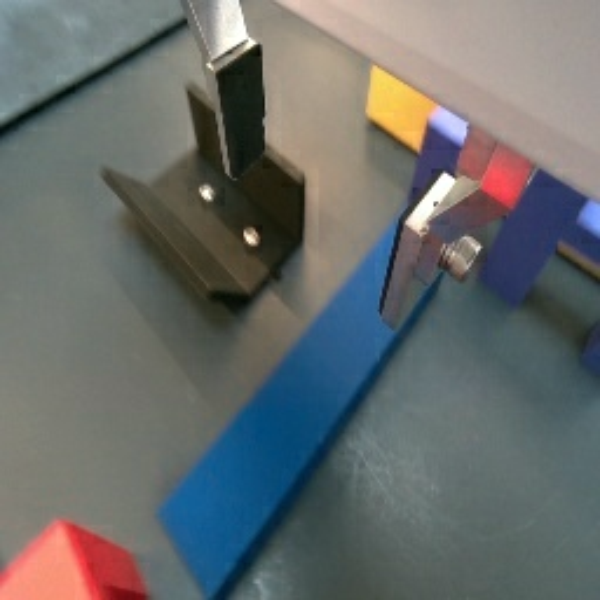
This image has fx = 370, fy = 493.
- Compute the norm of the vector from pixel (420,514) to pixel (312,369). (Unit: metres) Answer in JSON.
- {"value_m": 0.083}
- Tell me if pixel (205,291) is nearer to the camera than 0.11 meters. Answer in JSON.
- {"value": false}
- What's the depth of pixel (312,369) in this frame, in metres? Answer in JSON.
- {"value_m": 0.192}
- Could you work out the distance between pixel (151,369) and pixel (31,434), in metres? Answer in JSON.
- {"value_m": 0.072}
